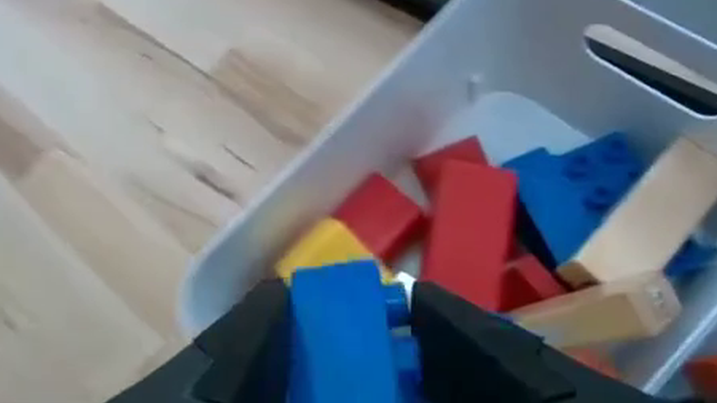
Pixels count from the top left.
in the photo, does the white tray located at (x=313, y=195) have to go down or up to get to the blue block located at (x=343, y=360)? down
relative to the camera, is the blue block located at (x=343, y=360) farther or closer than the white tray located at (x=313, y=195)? closer
